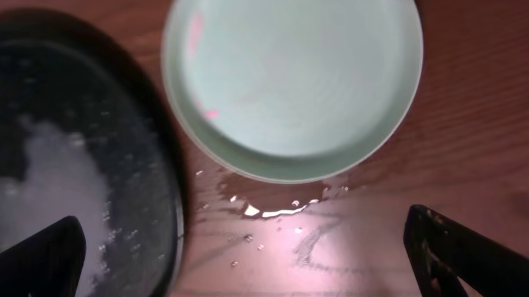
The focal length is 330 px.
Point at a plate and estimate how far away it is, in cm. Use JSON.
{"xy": [292, 44], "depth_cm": 25.4}
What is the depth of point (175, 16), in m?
0.249
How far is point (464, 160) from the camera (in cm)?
24.1
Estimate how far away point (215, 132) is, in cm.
27.2
